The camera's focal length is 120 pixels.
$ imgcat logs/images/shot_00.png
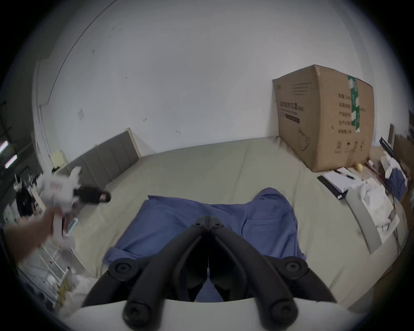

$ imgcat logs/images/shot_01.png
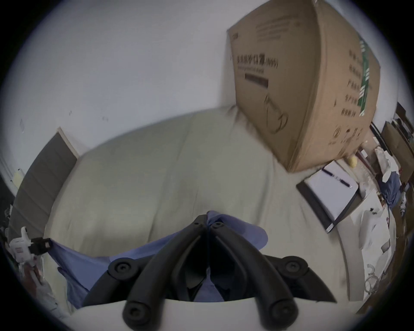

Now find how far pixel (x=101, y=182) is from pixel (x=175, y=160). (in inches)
15.6
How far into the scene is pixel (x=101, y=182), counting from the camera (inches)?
17.2
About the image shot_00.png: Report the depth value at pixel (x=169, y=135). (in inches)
45.9
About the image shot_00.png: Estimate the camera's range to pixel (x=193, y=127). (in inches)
42.9
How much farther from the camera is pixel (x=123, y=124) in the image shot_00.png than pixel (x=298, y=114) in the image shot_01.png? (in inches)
37.4
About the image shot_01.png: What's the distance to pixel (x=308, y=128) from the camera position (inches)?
8.5
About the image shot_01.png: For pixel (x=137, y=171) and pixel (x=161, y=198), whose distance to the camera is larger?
pixel (x=137, y=171)
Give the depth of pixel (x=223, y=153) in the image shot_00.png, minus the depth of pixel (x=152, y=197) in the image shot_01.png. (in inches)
20.1
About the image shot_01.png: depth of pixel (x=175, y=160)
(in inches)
17.4
